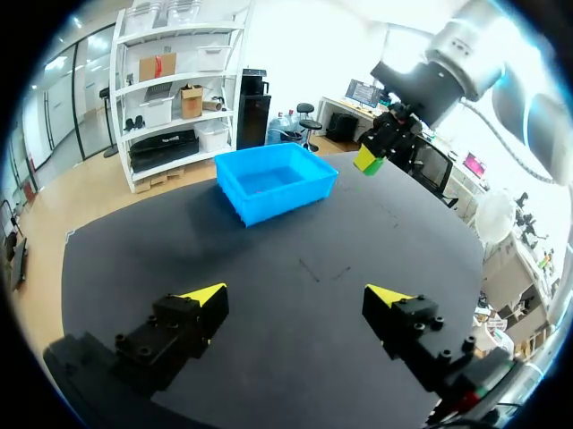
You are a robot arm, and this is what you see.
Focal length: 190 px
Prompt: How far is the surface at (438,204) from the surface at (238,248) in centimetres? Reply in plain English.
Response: Straight line: 73.3 cm.

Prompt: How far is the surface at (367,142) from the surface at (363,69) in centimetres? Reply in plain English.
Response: Straight line: 338.3 cm.

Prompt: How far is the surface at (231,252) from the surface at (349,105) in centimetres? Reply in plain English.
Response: Straight line: 266.2 cm.

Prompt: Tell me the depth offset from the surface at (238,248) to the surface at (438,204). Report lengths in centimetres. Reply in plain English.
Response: 29.0 cm behind.

